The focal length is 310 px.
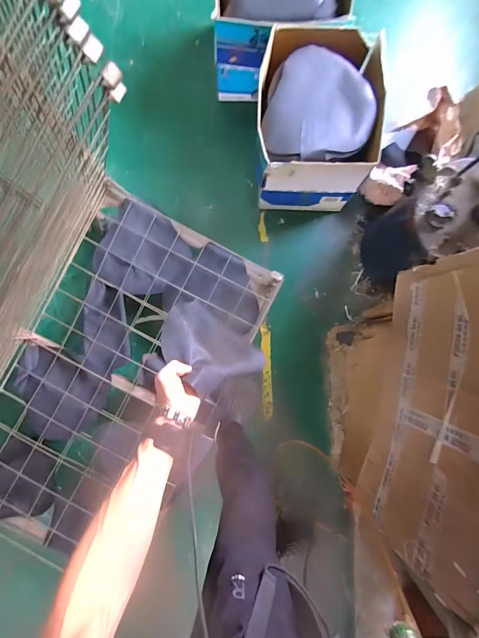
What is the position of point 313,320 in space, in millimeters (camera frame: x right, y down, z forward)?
(326, 8, 1380)

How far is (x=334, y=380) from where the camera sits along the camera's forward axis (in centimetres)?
126.3

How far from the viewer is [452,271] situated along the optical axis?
707mm

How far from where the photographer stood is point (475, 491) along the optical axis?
57.8cm

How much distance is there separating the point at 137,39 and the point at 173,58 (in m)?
0.17

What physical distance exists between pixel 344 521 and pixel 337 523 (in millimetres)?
27

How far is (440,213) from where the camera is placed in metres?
0.84

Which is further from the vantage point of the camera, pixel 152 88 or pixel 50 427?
pixel 152 88

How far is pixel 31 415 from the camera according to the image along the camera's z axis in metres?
1.09

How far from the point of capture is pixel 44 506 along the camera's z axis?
1.09m

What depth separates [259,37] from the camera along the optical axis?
1.01 m

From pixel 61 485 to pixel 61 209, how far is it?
0.95m

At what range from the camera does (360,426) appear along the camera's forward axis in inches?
47.64

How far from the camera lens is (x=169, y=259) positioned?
112.7 cm

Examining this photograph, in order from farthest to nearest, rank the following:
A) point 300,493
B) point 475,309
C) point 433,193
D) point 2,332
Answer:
point 300,493
point 2,332
point 433,193
point 475,309

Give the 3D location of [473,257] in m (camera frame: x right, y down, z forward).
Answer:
(0.495, -0.131, 0.662)

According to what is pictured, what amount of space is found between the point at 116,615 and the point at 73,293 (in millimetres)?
1183

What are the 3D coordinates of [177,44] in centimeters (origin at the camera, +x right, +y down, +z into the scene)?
(-26.3, -116.9, 133.1)

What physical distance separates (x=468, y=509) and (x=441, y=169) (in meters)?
0.80

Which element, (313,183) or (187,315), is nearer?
(187,315)

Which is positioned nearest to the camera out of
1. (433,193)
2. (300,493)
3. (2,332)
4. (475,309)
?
(475,309)

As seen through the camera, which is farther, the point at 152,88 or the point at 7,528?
the point at 152,88

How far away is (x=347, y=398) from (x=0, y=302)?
1.28 metres
